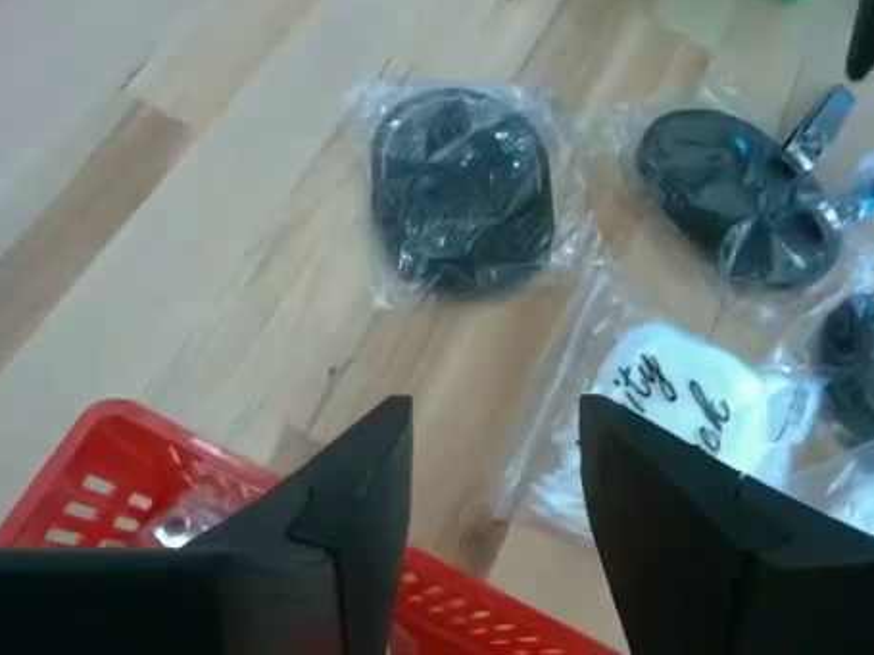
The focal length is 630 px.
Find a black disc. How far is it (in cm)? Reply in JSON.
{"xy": [463, 210], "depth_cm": 24.2}
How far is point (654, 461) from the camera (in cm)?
7.8
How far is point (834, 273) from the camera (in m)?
0.266
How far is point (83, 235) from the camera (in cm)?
22.6
